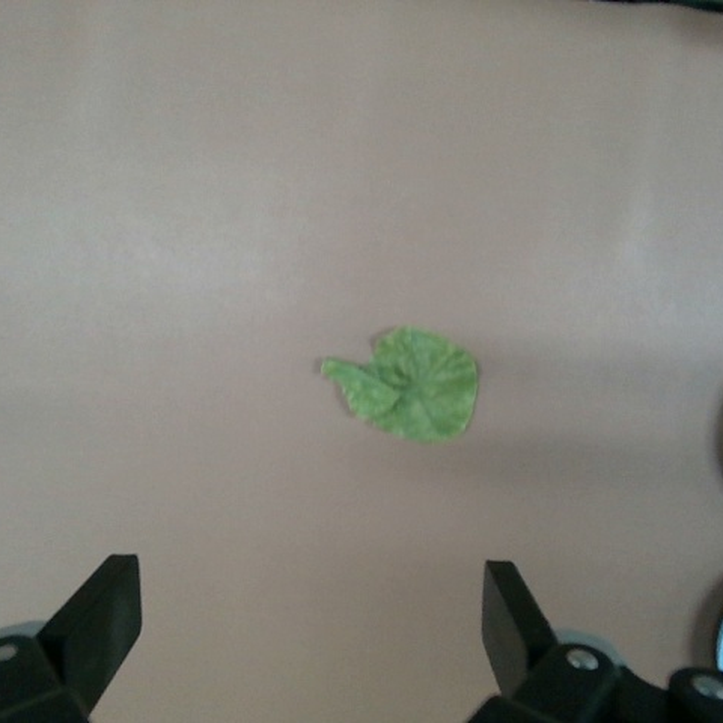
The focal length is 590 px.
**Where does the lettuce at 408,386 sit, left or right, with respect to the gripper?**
right

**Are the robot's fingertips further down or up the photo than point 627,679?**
up

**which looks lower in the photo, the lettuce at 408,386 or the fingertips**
the fingertips

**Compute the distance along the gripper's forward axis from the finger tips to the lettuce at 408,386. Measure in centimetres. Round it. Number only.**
39

